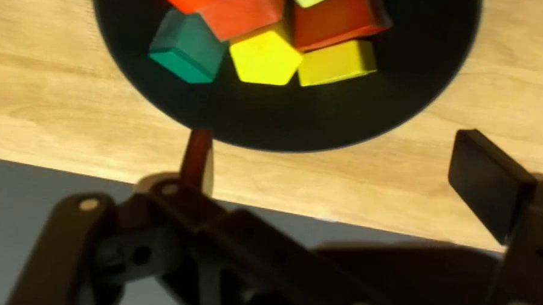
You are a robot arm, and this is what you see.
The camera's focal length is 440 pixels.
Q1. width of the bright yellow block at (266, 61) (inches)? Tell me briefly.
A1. roughly 1.4 inches

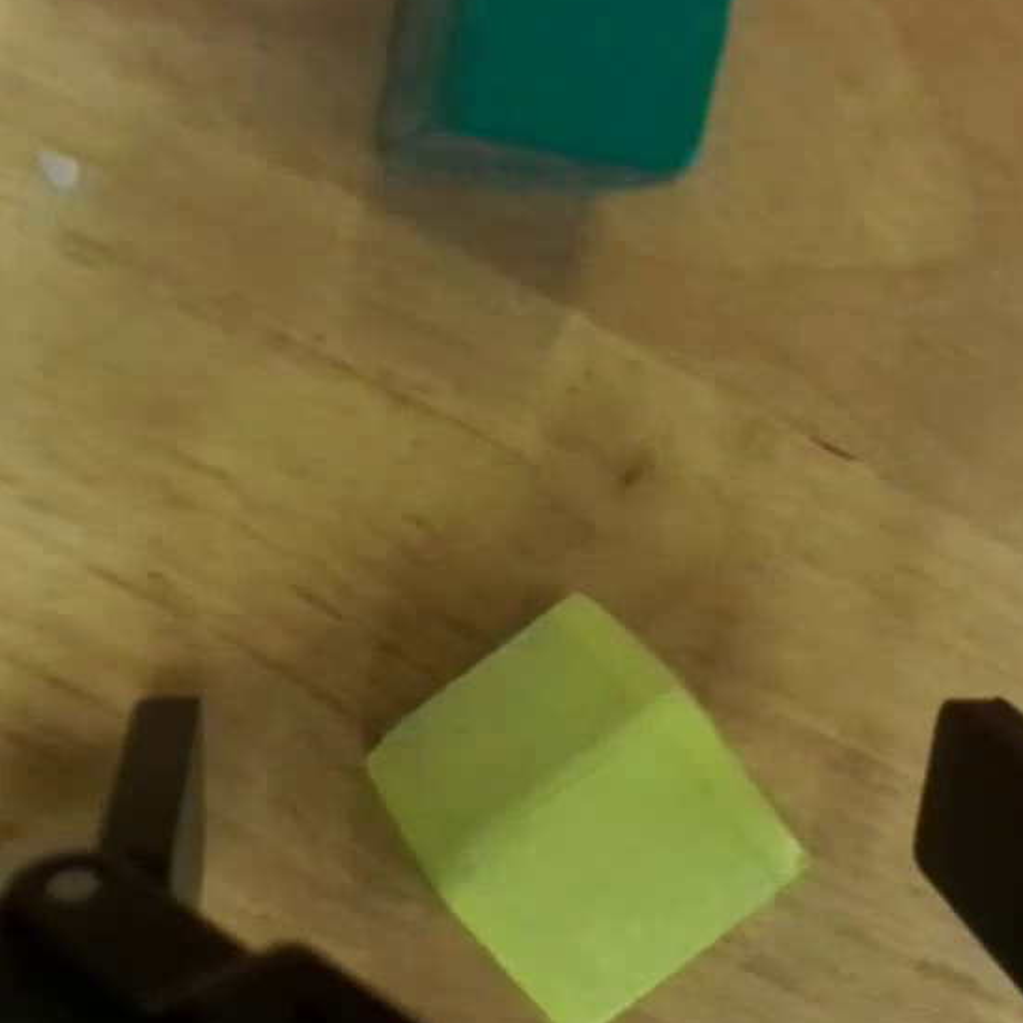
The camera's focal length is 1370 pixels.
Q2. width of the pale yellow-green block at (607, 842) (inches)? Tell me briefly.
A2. roughly 1.3 inches

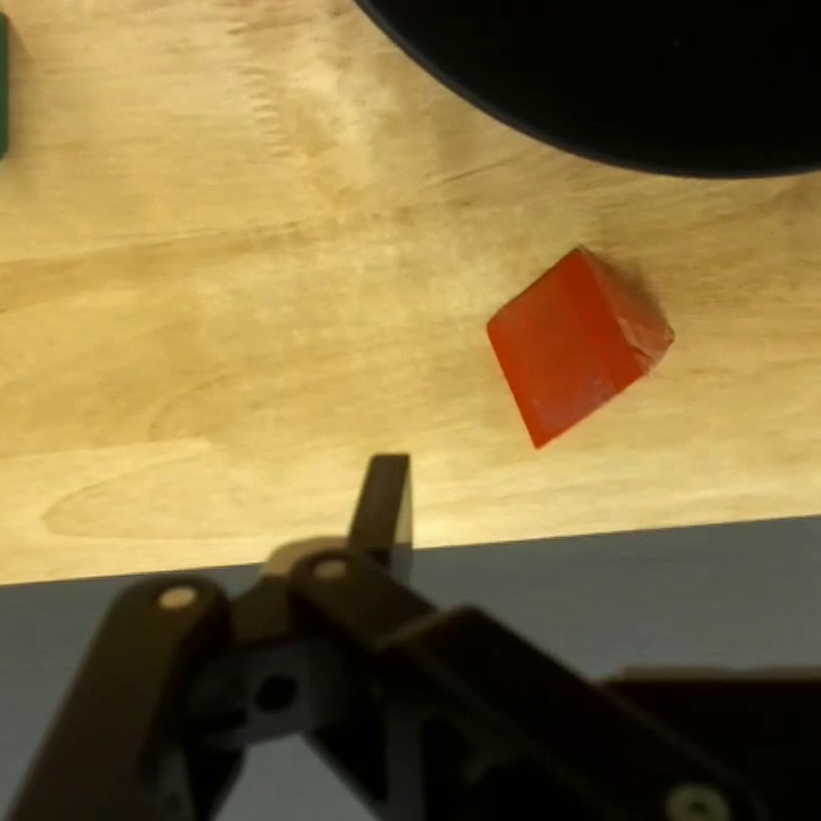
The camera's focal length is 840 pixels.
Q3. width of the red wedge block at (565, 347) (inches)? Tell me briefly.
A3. roughly 1.9 inches

